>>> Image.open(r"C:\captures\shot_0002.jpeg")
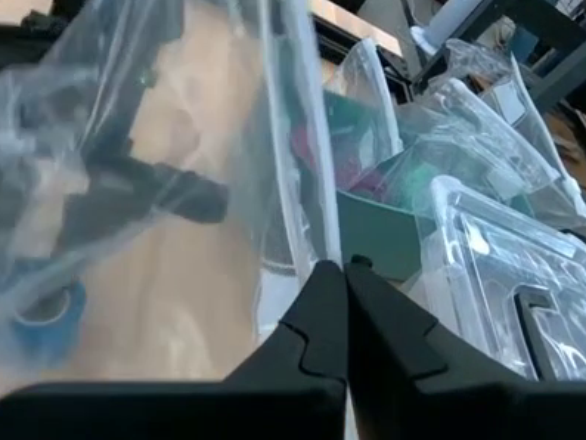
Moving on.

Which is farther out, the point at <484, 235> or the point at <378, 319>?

the point at <484, 235>

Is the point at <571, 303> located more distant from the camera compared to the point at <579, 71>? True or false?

false

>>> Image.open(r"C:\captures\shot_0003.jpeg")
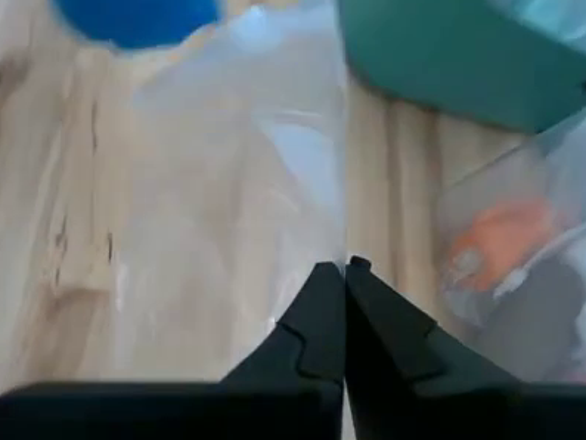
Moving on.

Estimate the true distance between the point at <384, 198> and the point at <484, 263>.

about 0.079 metres

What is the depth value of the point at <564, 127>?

about 0.271 metres

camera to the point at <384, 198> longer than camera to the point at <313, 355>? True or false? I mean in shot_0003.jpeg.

true

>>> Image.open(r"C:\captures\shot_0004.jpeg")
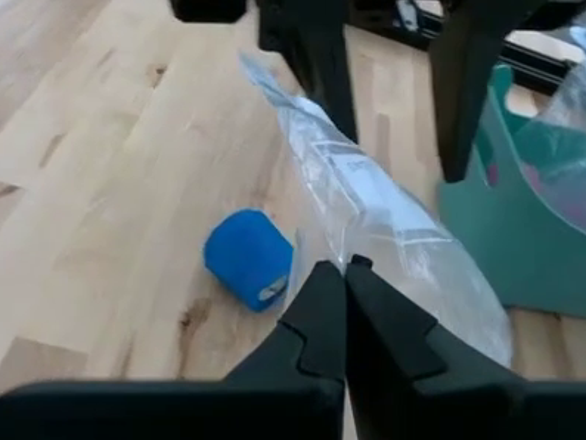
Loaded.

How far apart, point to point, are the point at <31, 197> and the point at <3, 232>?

about 0.034 metres

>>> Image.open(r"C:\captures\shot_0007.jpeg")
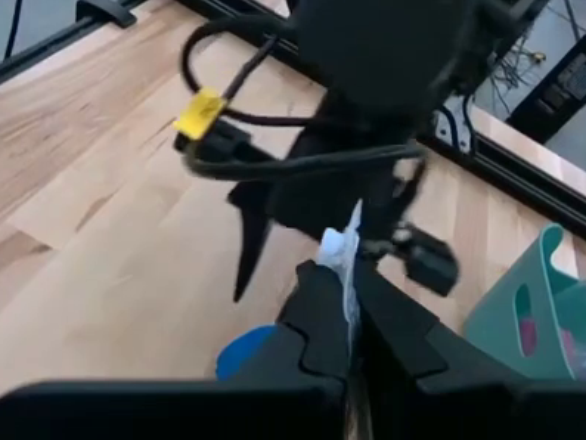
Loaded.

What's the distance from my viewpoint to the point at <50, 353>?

about 0.300 metres

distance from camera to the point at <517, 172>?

about 0.650 metres

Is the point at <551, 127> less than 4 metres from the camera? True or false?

true

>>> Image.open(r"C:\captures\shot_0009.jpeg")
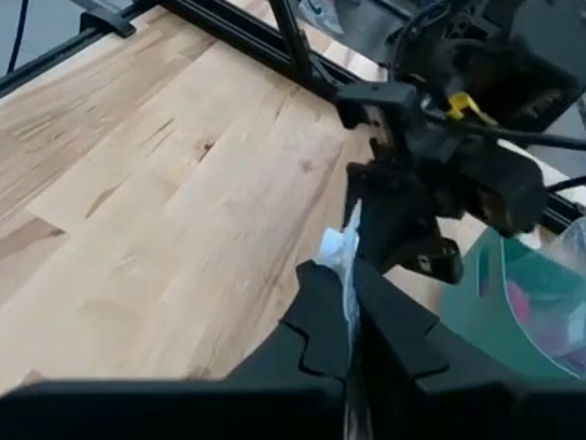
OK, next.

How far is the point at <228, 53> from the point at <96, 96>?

about 0.219 metres

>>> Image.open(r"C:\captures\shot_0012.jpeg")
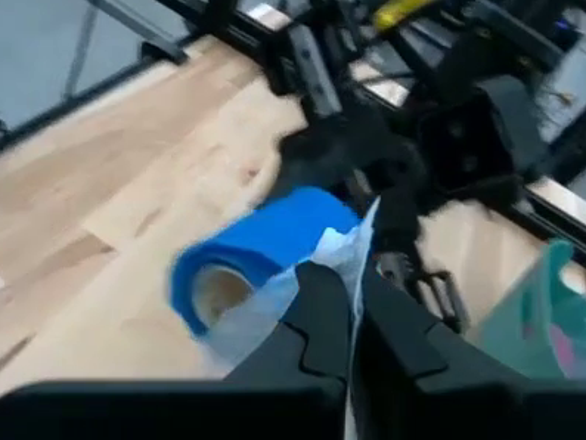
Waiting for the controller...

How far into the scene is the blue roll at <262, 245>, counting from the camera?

about 0.145 metres

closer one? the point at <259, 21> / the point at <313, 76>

the point at <313, 76>

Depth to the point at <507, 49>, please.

about 0.283 metres

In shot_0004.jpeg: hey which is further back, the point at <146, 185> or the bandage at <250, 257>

the point at <146, 185>

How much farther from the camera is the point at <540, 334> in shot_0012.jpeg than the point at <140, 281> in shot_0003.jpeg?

0.149 metres

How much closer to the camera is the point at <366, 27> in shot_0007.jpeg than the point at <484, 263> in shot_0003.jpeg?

0.134 metres

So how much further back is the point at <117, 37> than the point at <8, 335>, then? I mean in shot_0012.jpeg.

about 1.500 metres

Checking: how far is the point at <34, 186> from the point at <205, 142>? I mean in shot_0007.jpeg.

about 0.184 metres

